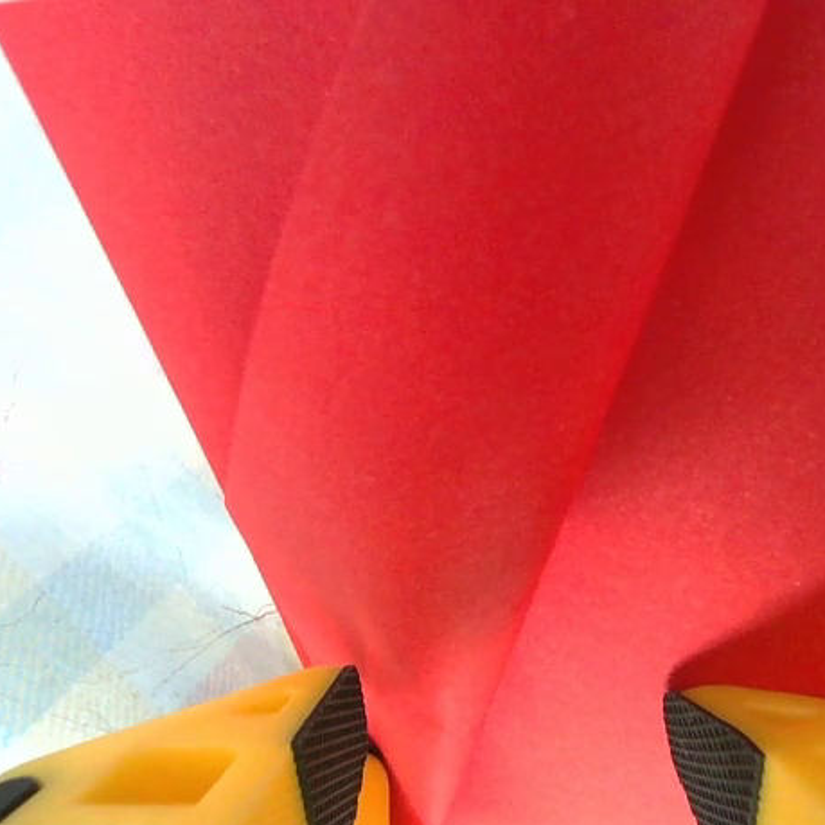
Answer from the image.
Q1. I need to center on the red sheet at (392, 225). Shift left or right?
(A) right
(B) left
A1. (B) left

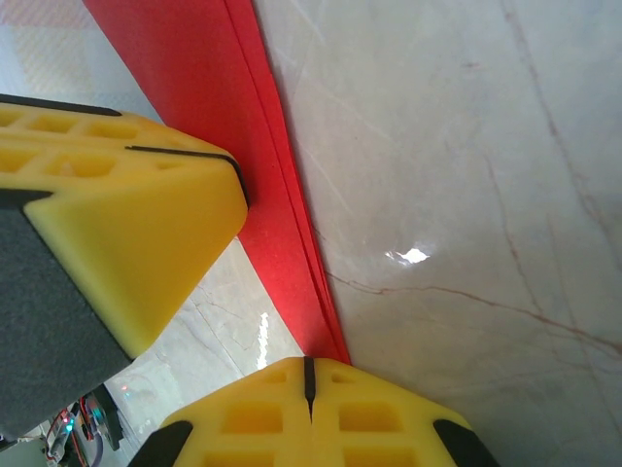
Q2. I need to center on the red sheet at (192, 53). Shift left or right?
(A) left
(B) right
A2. (A) left

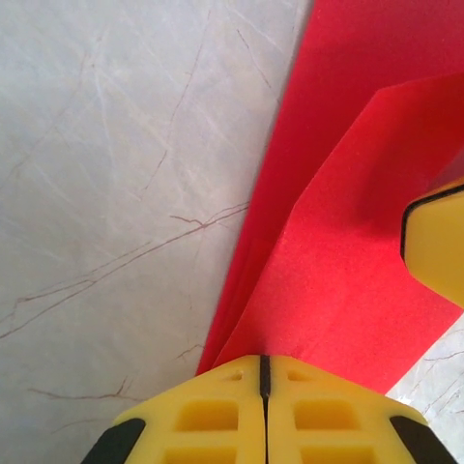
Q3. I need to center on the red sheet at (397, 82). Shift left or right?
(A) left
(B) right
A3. (B) right

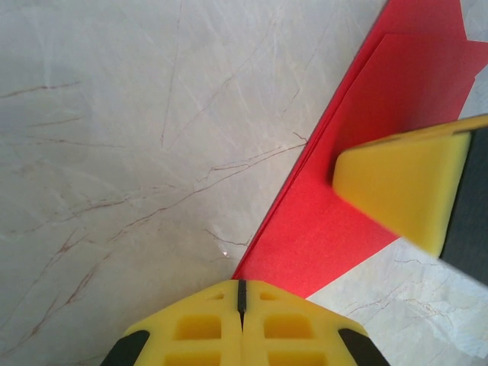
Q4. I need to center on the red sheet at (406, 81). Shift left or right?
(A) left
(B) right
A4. (B) right

